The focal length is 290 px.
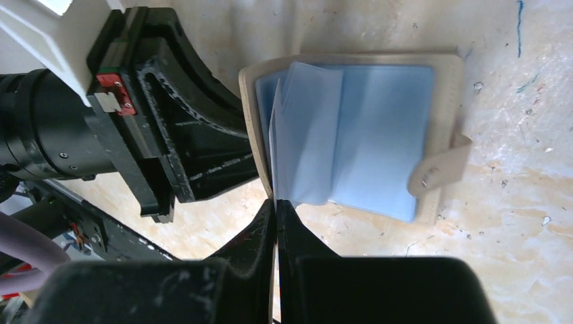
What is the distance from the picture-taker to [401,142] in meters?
0.17

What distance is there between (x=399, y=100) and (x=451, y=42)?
0.04m

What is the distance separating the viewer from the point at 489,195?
167 mm

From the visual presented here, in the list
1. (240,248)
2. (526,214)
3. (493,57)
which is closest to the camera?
(240,248)

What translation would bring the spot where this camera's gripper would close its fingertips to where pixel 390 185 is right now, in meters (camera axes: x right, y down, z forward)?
(0.065, -0.008, 0.023)

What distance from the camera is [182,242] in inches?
14.12

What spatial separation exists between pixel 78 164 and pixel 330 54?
149 millimetres

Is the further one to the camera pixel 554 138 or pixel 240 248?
pixel 554 138

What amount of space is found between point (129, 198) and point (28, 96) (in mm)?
264

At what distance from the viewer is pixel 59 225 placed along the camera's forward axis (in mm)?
456

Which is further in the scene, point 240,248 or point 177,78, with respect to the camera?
point 177,78

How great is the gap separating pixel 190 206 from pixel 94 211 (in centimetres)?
22.7

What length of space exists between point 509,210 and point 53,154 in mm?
245

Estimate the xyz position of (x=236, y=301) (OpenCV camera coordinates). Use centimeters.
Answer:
(-0.8, 2.1, 4.4)

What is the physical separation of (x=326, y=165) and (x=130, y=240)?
370 millimetres

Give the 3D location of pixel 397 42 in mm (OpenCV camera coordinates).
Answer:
(59, -65, 154)

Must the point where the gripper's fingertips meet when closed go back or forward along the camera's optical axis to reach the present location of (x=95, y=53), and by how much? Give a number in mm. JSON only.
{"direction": "back", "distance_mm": 36}

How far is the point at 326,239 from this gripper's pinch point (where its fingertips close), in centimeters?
11.0

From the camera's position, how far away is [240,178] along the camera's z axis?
192mm

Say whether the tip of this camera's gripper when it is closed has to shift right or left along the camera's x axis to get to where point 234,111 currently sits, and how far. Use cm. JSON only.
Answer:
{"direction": "left", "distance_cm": 2.7}

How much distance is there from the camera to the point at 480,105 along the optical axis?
0.492ft

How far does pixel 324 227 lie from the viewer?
23.8 centimetres

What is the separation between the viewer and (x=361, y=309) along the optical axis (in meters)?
0.03

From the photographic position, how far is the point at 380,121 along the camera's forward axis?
0.17 metres

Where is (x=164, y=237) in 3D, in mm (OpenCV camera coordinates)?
(-157, 95, 374)

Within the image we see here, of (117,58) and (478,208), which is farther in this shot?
(478,208)

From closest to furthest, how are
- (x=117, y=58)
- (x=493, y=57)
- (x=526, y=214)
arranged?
(x=117, y=58), (x=493, y=57), (x=526, y=214)
